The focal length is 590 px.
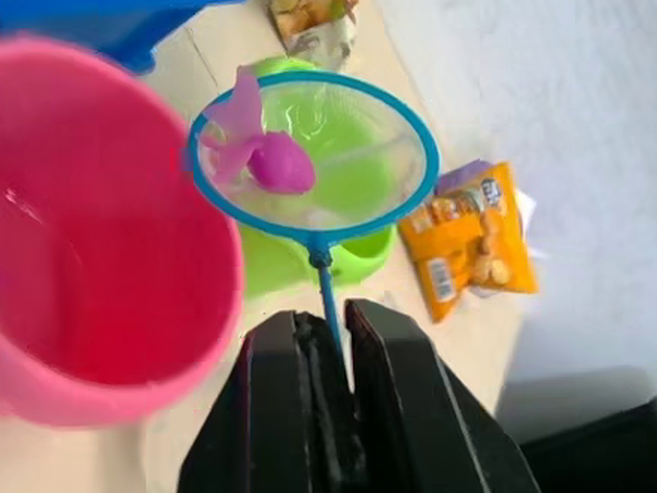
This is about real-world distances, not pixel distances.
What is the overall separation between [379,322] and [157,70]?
34.1 cm

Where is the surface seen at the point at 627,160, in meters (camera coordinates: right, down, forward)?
(0.363, -0.104, 0.739)

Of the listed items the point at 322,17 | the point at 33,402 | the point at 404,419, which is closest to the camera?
the point at 404,419

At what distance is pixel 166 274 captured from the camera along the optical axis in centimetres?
24.2

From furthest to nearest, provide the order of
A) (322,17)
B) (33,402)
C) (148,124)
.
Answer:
(322,17), (148,124), (33,402)

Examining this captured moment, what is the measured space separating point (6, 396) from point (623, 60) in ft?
2.426

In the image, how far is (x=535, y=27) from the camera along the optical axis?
0.717 m

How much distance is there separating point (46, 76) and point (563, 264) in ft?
2.471

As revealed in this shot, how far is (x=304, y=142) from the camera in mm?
191

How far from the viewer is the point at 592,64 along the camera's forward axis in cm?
71.2

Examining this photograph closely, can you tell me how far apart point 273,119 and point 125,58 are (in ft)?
0.581

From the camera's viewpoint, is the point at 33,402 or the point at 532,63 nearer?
the point at 33,402

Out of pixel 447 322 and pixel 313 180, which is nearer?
pixel 313 180

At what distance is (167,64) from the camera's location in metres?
0.387

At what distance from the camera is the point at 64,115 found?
0.209m

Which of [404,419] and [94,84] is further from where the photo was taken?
[94,84]

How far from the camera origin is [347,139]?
19.4 cm

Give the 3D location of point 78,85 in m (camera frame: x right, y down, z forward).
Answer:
(-0.086, -0.055, 0.199)

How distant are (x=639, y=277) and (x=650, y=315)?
58 millimetres

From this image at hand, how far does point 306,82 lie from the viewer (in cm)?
19.9

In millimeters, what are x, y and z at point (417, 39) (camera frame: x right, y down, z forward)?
(112, -262, 768)

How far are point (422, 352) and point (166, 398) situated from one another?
5.28 inches

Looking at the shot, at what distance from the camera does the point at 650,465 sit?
779mm
